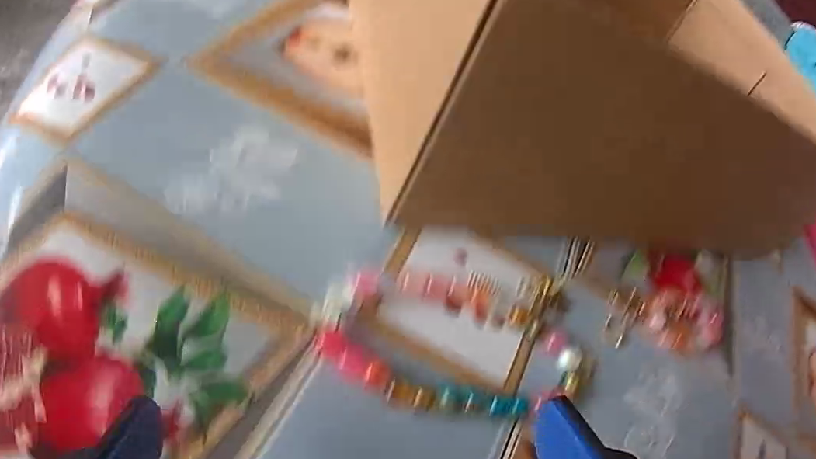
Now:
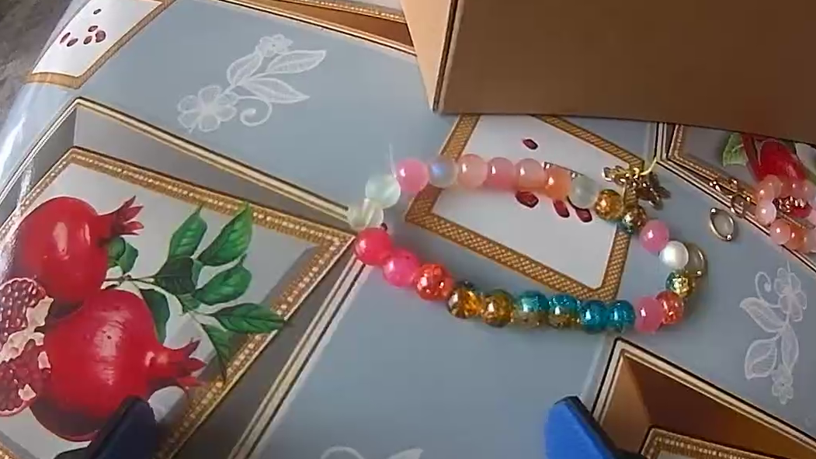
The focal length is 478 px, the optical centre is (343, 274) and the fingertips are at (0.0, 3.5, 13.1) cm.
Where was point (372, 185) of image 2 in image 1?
[331, 288]
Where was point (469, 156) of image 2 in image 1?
[410, 269]
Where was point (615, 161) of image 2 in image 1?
[530, 275]
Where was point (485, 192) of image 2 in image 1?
[421, 301]
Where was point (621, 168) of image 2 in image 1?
[534, 282]
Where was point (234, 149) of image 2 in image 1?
[214, 236]
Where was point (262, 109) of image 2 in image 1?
[239, 200]
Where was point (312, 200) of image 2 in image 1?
[281, 290]
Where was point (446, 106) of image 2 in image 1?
[397, 220]
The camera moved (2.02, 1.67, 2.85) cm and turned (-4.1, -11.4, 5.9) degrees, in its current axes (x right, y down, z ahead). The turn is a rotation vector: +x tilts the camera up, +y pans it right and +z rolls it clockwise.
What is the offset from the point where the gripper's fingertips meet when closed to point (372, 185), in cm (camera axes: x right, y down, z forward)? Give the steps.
Match in image 1: (331, 288)
Lens distortion: small
Corrected for the turn = (331, 288) rotated by (4.1, 11.4, -5.9) degrees = (427, 250)
Shift in y = 250 - 185 = 65 px
Pixels from centre = 250 - 274 = -24 px
Depth = (focal length · move down - pixels from centre · move ahead) / shift = (478 · 1.67 - (-24) · 2.85) / 65 = (798.26 - (-68.4)) / 65 = 866.66 / 65 = 13.3 cm
Right of the camera = (x - centre x) · depth / focal length = (372 - 343) · 13.3 / 478 = 0.8 cm
Down from the camera = (y - centre y) · depth / focal length = (185 - 274) · 13.3 / 478 = -2.5 cm
Offset = (right, down, depth) - fingertips = (0.8, -2.5, 13.3) - (0.0, 3.5, 13.1) = (0.8, -6.0, 0.2) cm
Would the fingertips close on that exact spot? no
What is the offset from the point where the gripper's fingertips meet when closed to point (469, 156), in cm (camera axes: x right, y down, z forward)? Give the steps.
Match in image 1: (410, 269)
Lens distortion: too large to triangulate
Depth ≈ 13.9 cm
Right of the camera ≈ 3.8 cm
Down from the camera ≈ -3.6 cm
Offset = (right, down, depth) - fingertips = (3.8, -3.6, 13.9) - (0.0, 3.5, 13.1) = (3.8, -7.1, 0.8) cm
Would the fingertips close on that exact spot? no
